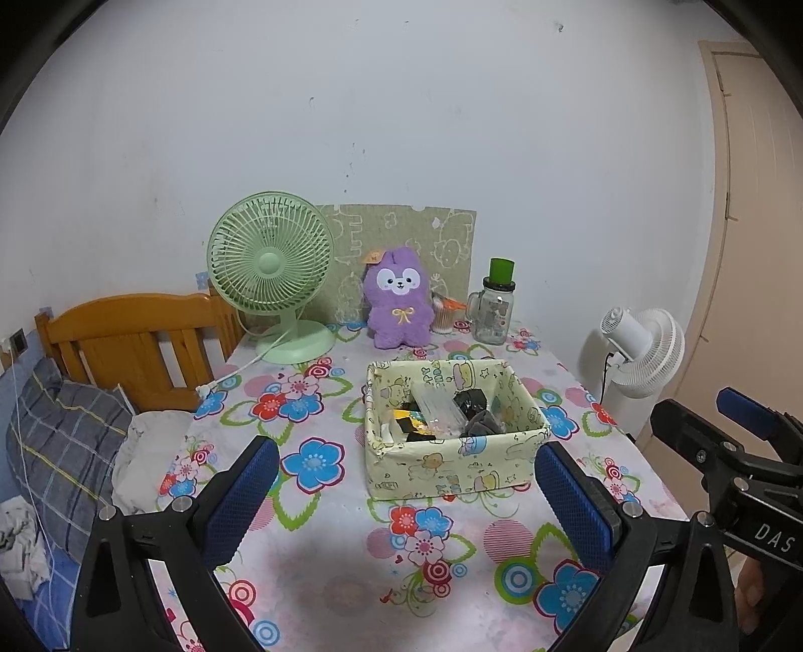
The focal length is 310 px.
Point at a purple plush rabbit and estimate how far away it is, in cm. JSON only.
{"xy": [397, 284], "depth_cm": 62.6}
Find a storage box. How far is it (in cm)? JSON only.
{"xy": [466, 465], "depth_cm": 29.8}
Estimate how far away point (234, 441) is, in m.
0.384
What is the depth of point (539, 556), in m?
0.255
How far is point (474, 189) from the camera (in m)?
0.638
